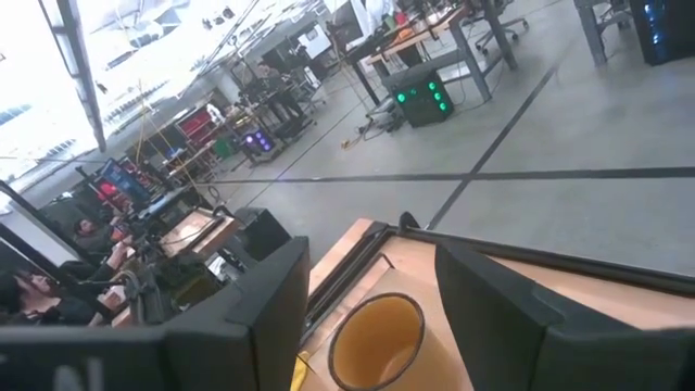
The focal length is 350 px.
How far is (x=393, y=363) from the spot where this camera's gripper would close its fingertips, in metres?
0.393

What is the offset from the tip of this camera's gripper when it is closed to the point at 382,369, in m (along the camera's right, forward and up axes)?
(0.036, 0.333, -0.199)

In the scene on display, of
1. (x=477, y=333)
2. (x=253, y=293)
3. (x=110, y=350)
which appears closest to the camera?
(x=110, y=350)

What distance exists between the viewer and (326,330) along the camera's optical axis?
797 mm

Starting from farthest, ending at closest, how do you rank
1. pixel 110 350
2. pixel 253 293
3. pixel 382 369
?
pixel 382 369 > pixel 253 293 > pixel 110 350

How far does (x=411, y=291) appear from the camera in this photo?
0.749 m

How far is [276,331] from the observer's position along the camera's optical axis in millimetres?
68

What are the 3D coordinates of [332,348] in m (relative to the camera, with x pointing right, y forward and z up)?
(-0.015, 0.404, -0.173)

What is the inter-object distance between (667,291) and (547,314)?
570 mm

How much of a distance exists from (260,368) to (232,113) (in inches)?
223.82

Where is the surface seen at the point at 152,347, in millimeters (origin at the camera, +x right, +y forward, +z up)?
(-19, 34, -15)

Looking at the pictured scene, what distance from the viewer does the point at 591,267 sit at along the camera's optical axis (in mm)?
545

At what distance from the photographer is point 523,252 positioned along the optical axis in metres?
0.639

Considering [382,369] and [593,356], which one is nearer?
[593,356]

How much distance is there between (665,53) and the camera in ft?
8.267

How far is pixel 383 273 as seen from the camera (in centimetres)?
85.3

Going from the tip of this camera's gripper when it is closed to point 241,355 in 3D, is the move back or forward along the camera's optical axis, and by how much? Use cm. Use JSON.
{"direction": "back", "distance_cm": 5.6}

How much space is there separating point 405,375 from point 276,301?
0.323 meters

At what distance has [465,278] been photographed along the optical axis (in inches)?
3.62

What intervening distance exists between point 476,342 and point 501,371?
0.014m

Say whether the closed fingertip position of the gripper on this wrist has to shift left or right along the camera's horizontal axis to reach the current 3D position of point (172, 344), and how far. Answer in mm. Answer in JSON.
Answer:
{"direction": "left", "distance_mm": 28}

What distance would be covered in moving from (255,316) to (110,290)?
7.666 feet

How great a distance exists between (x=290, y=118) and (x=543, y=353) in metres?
5.815

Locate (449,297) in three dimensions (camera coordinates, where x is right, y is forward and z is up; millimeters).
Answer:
(32, 107, -30)

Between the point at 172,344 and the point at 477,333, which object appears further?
the point at 477,333

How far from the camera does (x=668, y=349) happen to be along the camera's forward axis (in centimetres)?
4.2

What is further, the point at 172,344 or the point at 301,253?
the point at 301,253
